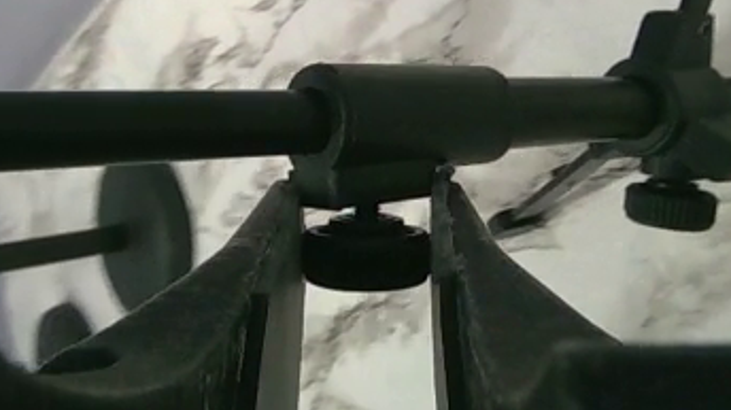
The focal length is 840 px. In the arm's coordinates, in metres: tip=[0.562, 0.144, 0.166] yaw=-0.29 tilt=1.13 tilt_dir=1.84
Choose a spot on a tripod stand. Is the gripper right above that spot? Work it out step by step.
Tripod stand: at (402, 113)
Going straight down, the gripper lands at: (633, 171)
Offset right in the picture ≈ 0.016 m (as if seen from straight overhead; perspective puts the point's pixel left of the landing spot)
Offset up in the picture ≈ 0.017 m
Picture right, in the arm's axes = (cos(yaw), sin(yaw)) = (cos(-0.29), sin(-0.29)) = (0.958, -0.286)
Picture up, in the arm's axes = (-sin(yaw), cos(yaw)) = (0.286, 0.958)
Move = offset right · picture right + offset up · picture up = 0.016 · (0.958, -0.286) + 0.017 · (0.286, 0.958) = (0.020, 0.012) m
Target = tip + move = (0.562, 0.144) + (0.020, 0.012) = (0.582, 0.156) m
Distance to move = √(0.020² + 0.012²) = 0.023 m
Lined up (within 0.02 m)? 0.023 ≥ 0.02, so no
